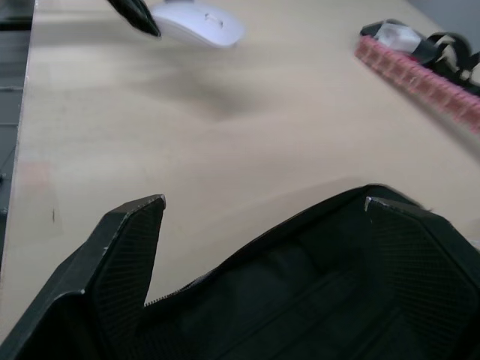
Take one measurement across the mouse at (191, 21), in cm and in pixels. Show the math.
True size ≈ 8.8 cm
Endpoints: (151, 13), (243, 33)
Size in pixels = √((243 - 151)² + (33 - 13)²) = 94 px
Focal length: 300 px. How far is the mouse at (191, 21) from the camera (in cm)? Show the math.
Distance from the camera = focal length × true size / size in pixels = 300 × 8.8 / 94 = 28.1 cm
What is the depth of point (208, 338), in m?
0.174
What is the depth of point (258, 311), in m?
0.183
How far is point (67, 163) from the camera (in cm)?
25.8
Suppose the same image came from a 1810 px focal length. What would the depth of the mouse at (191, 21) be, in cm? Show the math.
Distance from the camera = focal length × true size / size in pixels = 1810 × 8.8 / 94 = 169.4 cm
